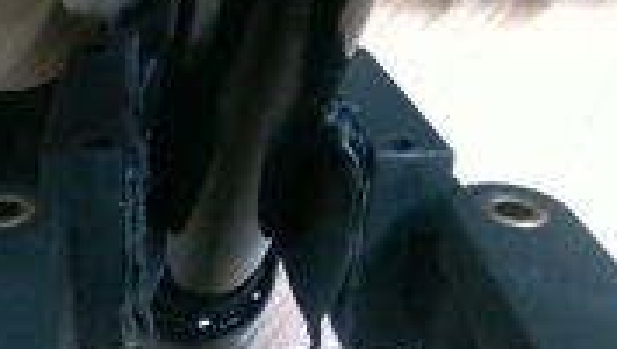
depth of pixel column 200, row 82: 75 mm
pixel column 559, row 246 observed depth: 74 mm
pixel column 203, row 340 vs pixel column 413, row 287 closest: Pixel column 413, row 287
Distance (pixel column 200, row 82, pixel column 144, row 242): 21 mm
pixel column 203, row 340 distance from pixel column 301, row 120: 40 mm
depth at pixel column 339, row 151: 82 mm
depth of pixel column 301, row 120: 80 mm
